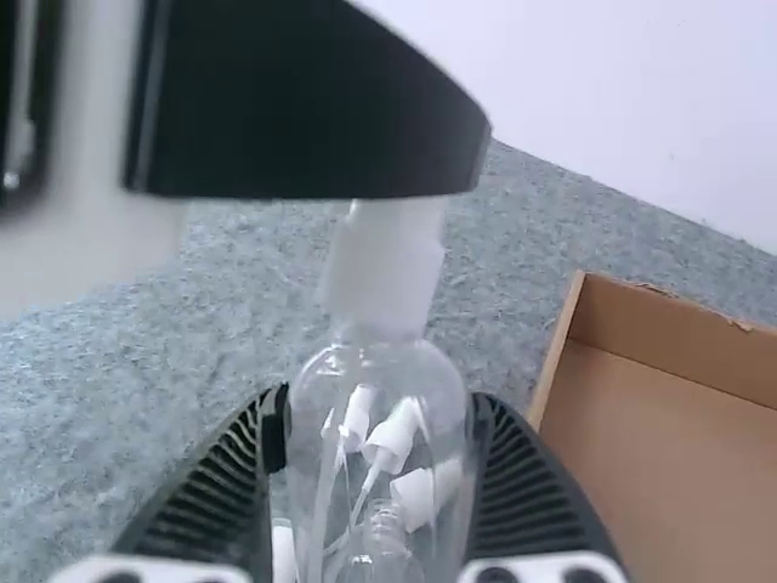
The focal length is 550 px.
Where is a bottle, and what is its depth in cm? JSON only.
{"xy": [379, 401], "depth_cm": 11.8}
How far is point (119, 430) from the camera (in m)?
0.266
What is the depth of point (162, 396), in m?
0.280
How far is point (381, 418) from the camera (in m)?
0.118
